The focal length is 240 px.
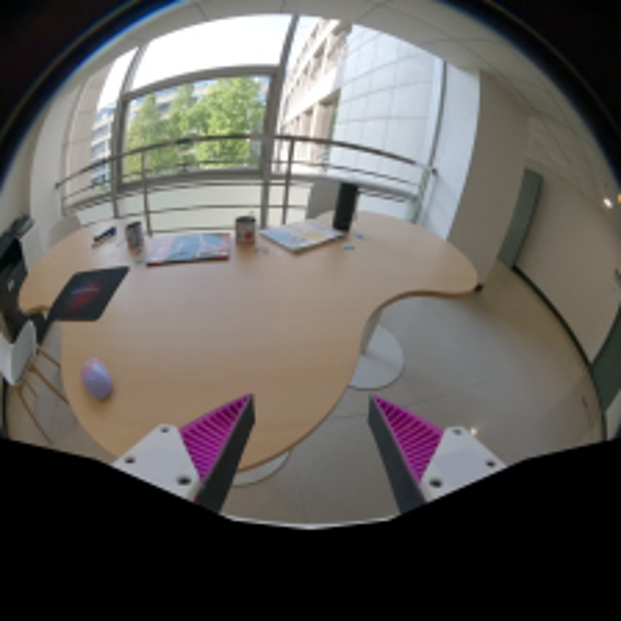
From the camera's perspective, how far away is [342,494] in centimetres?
80.6

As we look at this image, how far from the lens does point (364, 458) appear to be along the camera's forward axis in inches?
37.49

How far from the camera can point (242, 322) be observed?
1.622 ft

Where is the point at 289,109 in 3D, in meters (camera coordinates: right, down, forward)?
(-0.182, -1.710, 1.526)

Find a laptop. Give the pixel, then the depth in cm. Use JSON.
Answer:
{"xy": [300, 234], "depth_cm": 86.6}

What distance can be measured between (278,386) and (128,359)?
1.001 feet

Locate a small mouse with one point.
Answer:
[98,381]

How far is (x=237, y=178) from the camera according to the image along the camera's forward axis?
1.80 meters

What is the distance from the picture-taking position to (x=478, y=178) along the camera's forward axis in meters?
1.49

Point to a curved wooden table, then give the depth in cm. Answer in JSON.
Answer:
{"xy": [250, 306], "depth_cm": 54.0}

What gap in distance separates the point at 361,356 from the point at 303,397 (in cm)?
109.3

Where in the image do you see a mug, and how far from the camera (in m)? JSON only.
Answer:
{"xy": [245, 228], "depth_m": 0.728}

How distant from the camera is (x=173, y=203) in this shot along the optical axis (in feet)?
5.79

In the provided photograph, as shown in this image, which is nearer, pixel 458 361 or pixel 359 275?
pixel 359 275

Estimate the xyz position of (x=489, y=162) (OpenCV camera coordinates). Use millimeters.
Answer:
(1585, -1311, 1362)

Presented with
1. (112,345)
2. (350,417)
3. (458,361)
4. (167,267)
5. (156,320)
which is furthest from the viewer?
(458,361)

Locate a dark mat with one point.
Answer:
(87, 292)

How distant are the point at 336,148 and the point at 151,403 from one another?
215.5cm

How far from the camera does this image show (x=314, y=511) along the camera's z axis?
734 mm

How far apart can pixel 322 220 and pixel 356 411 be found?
3.114ft

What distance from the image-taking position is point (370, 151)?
172.1 centimetres

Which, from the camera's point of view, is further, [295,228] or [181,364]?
[295,228]
